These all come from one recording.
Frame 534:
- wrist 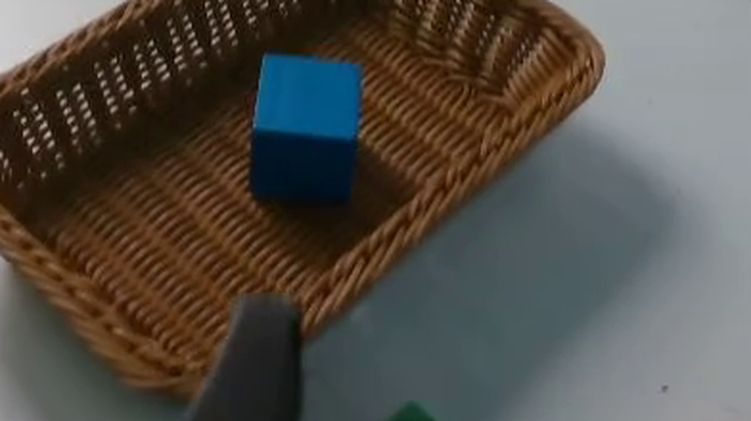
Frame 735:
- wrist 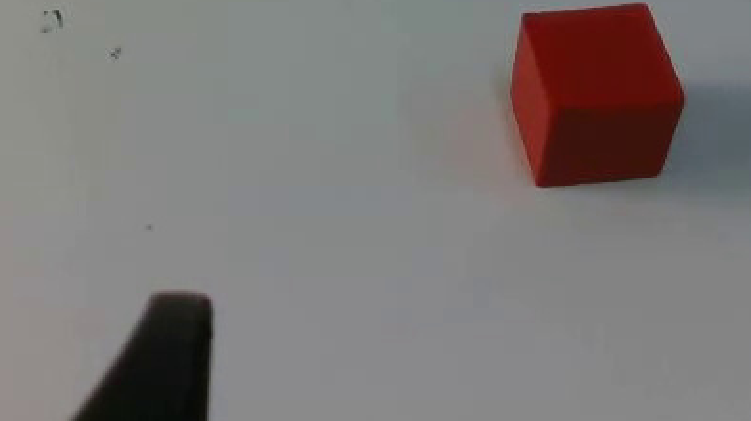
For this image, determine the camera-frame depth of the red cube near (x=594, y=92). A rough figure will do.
~17 in

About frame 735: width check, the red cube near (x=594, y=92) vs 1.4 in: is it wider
Yes

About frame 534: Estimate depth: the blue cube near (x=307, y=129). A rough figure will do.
~21 in

